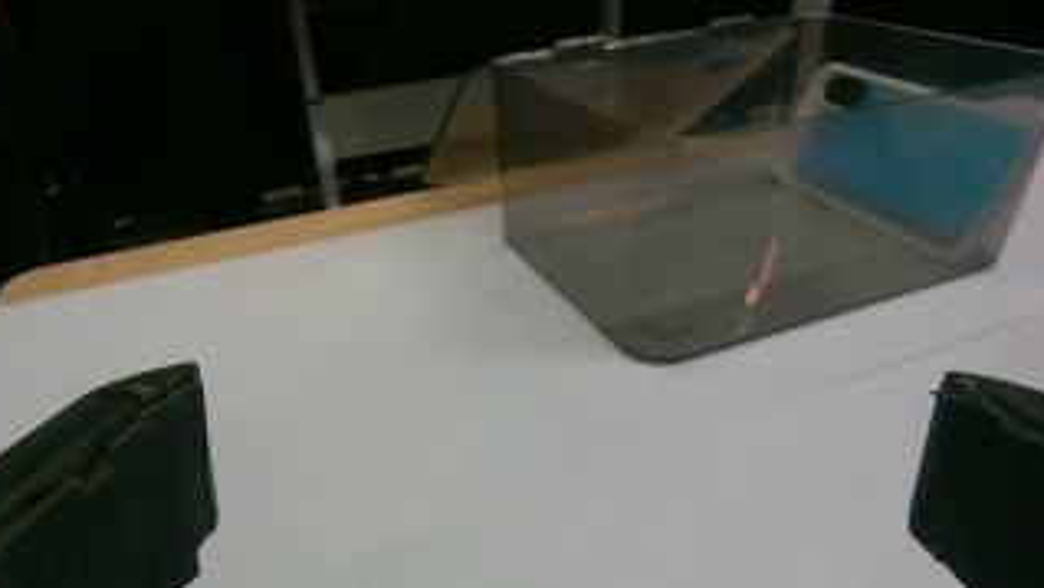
- Which do you think is wider in real life, the phone or the case at (x=769, y=169)?
- The case
- Work out the camera-relative left/right, up/down and forward/back move that takes the case at (x=769, y=169) to the spot where the phone at (x=904, y=156) is.
- Right: 66 mm; up: 13 mm; forward: 25 mm
